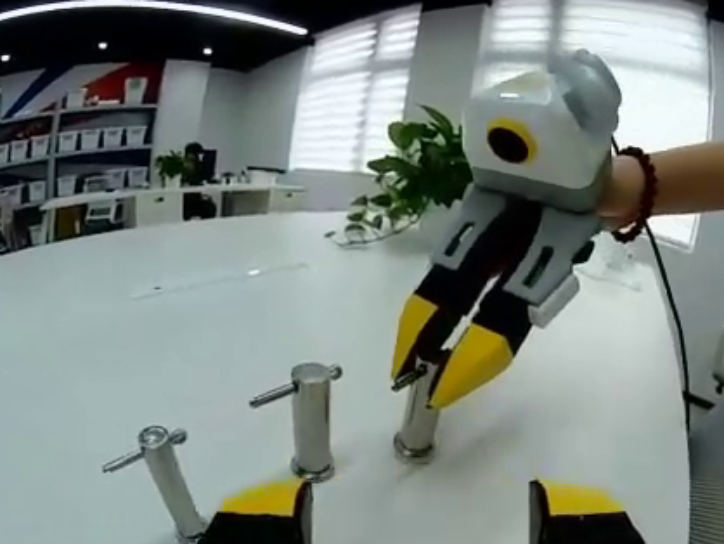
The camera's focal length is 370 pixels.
Input: What's farther from the viewpoint: the surface at 243,118 or the surface at 226,368?
Output: The surface at 243,118
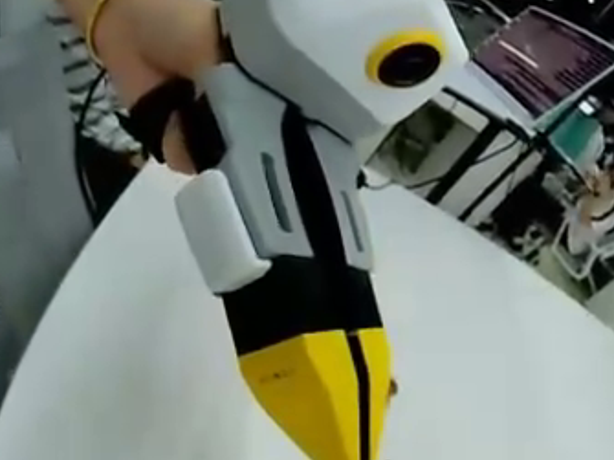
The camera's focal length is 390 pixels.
Input: What's farther from the viewpoint: the surface at 246,226 or the surface at 569,189?
Output: The surface at 569,189
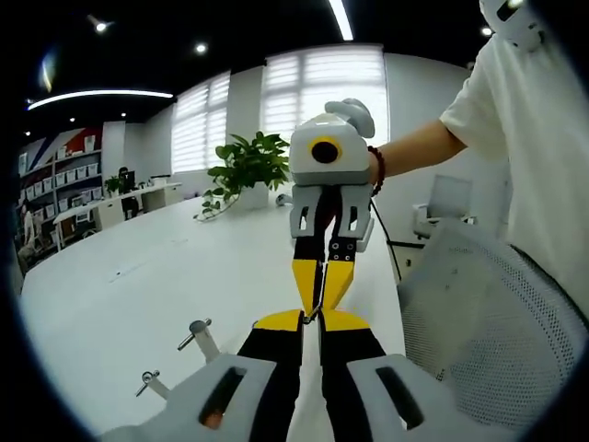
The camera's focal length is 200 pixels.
Input: What's farther from the viewpoint: the surface at 168,122 or the surface at 350,95?
Output: The surface at 168,122
